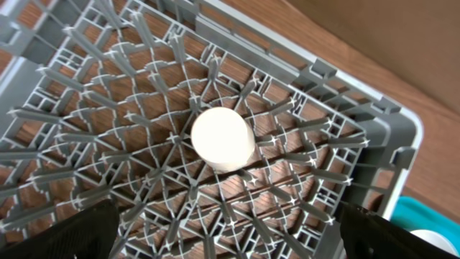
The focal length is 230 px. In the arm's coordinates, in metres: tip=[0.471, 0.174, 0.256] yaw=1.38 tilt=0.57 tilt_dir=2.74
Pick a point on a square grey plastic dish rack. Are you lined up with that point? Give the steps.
Square grey plastic dish rack: at (113, 78)
Spot straight below the gripper: (206, 170)
Gap right in the picture ≈ -0.134 m
Gap up in the picture ≈ 0.128 m
Picture right, in the arm's axes = (cos(yaw), sin(yaw)) = (cos(1.38), sin(1.38)) = (0.190, 0.982)
Picture up, in the arm's axes = (-sin(yaw), cos(yaw)) = (-0.982, 0.190)
Move = gap right × picture right + gap up × picture up = -0.134 × (0.190, 0.982) + 0.128 × (-0.982, 0.190) = (-0.151, -0.107) m
Goal = tip + move = (0.471, 0.174) + (-0.151, -0.107) = (0.320, 0.067) m
Distance to move = √((-0.151)² + (-0.107)²) = 0.185 m
Lined up (within 0.02 m)? 0.185 ≥ 0.02, so no
